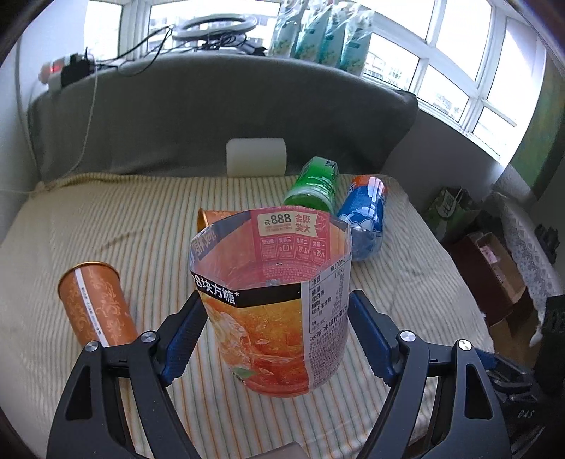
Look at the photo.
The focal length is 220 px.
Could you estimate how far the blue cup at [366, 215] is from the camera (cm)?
Its depth is about 23.2 cm.

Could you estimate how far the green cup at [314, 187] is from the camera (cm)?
Its depth is about 24.9 cm.

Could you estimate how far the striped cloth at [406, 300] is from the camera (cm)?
Its depth is about 23.4 cm.

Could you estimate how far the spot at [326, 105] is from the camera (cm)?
Its depth is about 33.1 cm.

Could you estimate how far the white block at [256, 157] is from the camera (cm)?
Its depth is about 33.0 cm.

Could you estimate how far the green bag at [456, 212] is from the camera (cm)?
Its depth is about 50.5 cm.

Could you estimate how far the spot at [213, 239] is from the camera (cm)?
10.4 cm.

